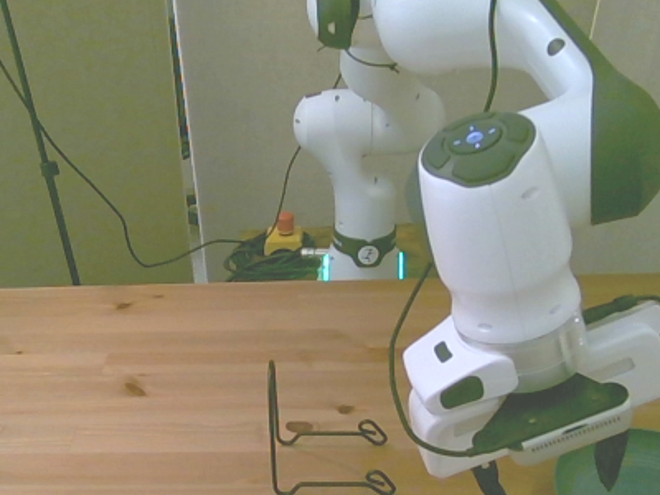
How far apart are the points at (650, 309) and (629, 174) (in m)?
0.10
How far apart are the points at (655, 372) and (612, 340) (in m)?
0.05
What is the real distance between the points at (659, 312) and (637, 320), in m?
0.02
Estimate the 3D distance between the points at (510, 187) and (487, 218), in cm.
2.1
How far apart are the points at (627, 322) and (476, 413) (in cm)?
12.7
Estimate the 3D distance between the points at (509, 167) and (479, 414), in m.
0.20
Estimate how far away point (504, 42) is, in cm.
55.6
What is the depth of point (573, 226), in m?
0.47
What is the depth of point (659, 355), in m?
0.47
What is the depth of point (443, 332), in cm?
49.2
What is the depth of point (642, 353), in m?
0.47
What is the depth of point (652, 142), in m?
0.43
